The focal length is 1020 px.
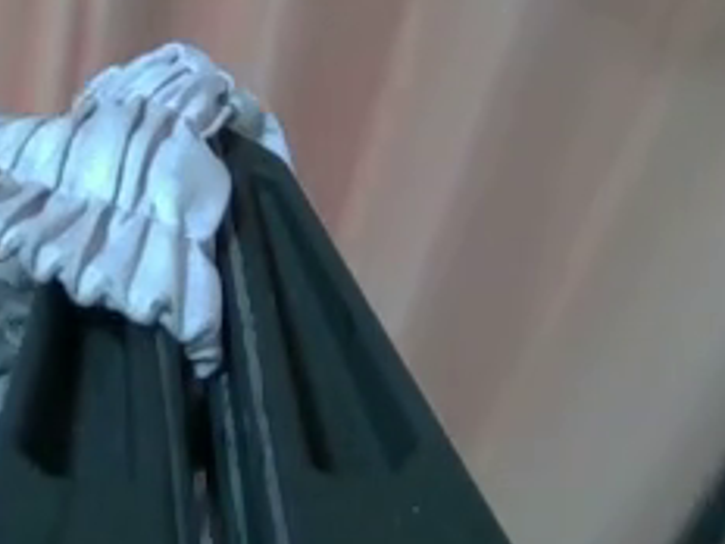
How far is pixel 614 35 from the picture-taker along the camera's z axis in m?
0.790

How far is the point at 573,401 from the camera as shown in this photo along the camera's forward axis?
3.180ft

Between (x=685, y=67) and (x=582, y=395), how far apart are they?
0.309m

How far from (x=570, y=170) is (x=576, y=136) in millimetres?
29

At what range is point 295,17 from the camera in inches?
32.24

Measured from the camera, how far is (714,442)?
952mm

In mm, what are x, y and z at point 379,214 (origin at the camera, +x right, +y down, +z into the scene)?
(12, -52, 921)

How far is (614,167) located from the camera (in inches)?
33.15

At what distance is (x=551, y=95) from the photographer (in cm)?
82.6

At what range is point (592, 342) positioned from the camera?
0.932m

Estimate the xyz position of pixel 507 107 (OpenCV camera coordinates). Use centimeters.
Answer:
(10.9, -13.0, 84.0)

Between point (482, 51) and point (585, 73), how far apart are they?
0.076 meters

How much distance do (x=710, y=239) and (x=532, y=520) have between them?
345mm

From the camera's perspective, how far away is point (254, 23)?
83.6 cm

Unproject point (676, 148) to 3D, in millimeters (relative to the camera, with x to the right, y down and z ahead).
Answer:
(225, -94, 824)

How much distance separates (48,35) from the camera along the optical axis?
91.5cm
